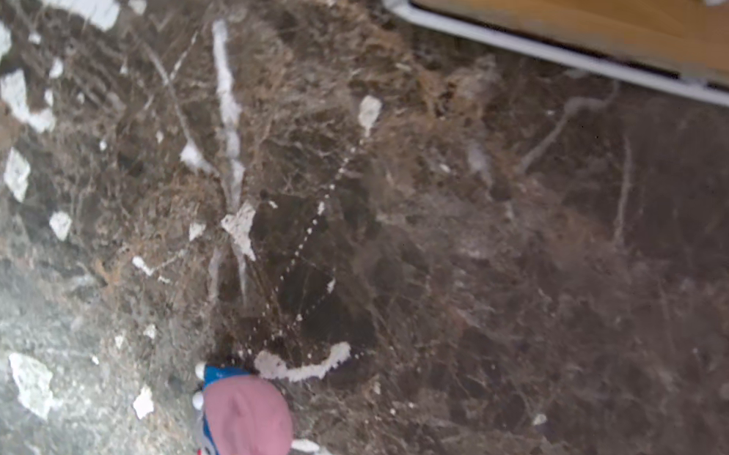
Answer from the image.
**Question:** i need the depth for the surface at (50, 401)
Use a full sentence.
**Answer:** The distance from the camera to the surface at (50, 401) is 146 millimetres.

**Question:** The surface at (196, 324): less than 80 millimetres from camera?
**Answer:** no

**Question:** Looking at this photo, what's the depth of the surface at (79, 95)? Use a full sentence.
**Answer:** Measured from the camera, the surface at (79, 95) is 147 millimetres away.

